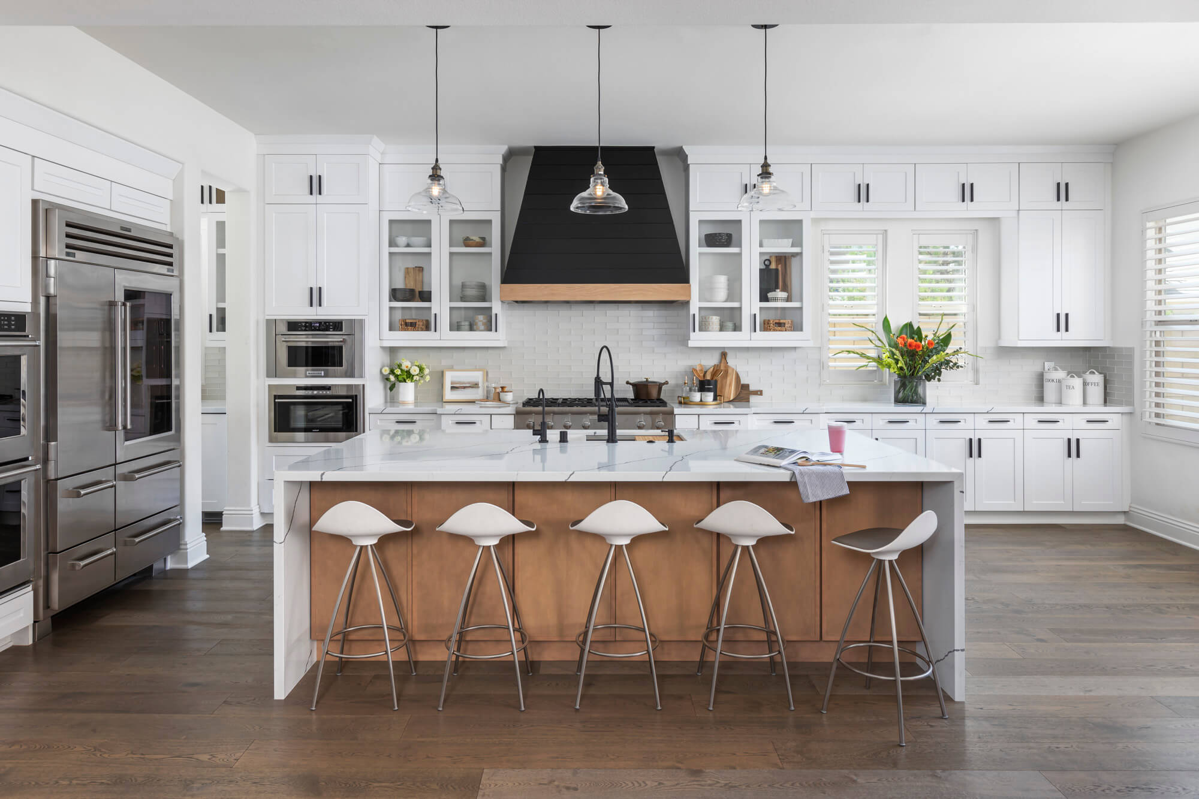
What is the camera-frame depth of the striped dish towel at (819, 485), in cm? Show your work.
Opposite edges: (782, 466), (840, 467)
True size parallel to the image plane ≈ 23.0 cm
Apparent size = √((840 - 782)² + (467 - 466)²) = 58 px
Focal length ≈ 760 px
Distance = focal length × true size / apparent size = 760 × 23.0 / 58 = 301.4 cm
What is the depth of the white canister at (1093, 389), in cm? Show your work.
Opposite edges: (1093, 369), (1093, 405)
True size parallel to the image plane ≈ 29.3 cm
Apparent size = 405 - 369 = 36 px
Distance = focal length × true size / apparent size = 760 × 29.3 / 36 = 618.6 cm
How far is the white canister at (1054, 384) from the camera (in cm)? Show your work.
Opposite edges: (1056, 365), (1048, 405)
True size parallel to the image plane ≈ 33.3 cm
Apparent size = √((1056 - 1048)² + (405 - 365)²) = 41 px
Distance = focal length × true size / apparent size = 760 × 33.3 / 41 = 617.3 cm
